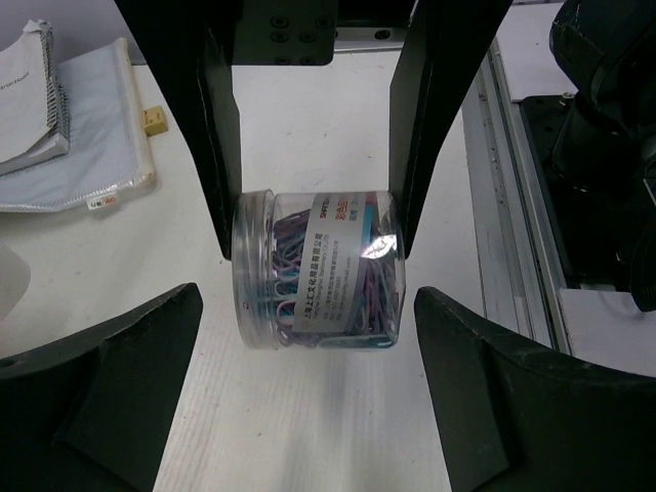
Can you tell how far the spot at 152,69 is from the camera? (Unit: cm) 10.7 cm
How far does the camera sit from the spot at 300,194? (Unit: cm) 14.8 cm
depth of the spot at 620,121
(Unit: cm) 24.2 cm
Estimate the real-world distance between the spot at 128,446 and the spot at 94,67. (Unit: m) 0.565 m
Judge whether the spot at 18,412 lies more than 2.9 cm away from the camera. yes
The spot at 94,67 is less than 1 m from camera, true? yes
